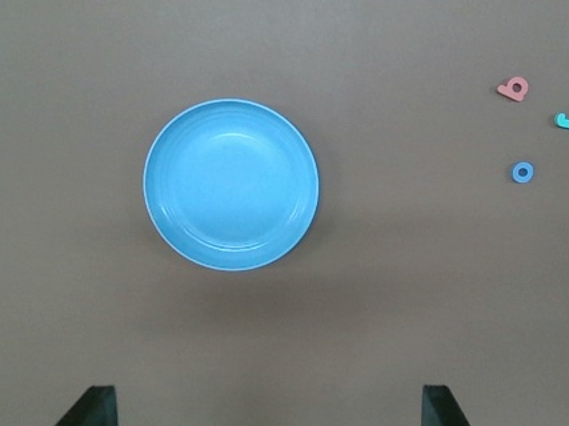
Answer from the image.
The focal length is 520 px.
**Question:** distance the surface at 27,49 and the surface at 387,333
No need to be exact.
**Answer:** 21 inches

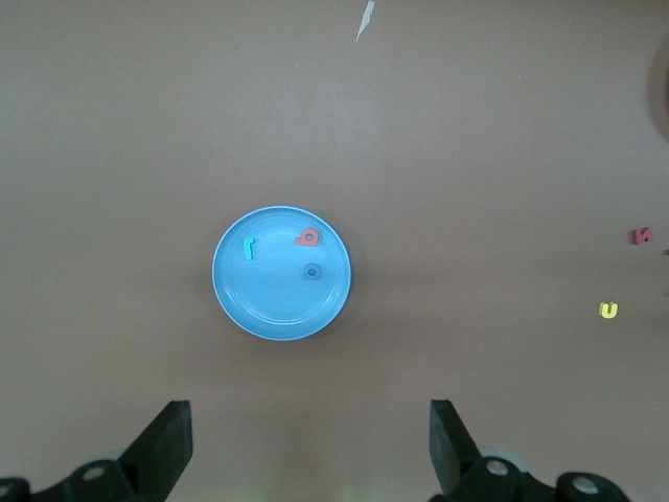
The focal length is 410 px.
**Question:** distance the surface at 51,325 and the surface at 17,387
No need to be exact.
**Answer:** 5 inches

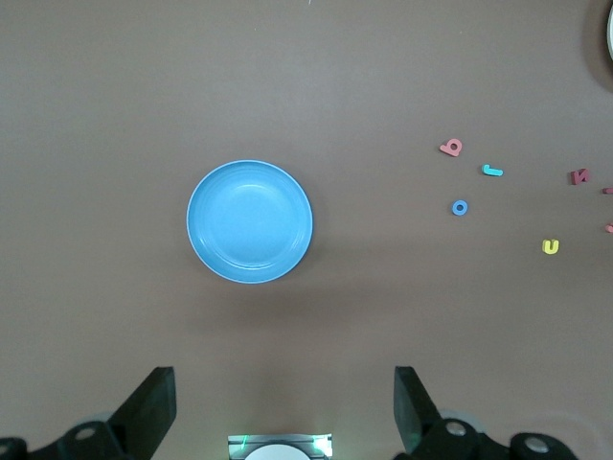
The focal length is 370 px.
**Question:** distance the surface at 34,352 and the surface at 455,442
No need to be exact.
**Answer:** 30 inches

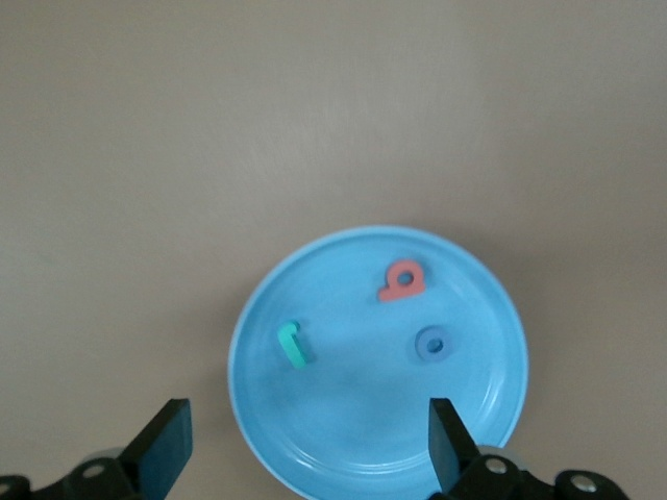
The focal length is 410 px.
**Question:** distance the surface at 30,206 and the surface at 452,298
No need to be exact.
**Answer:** 12 inches

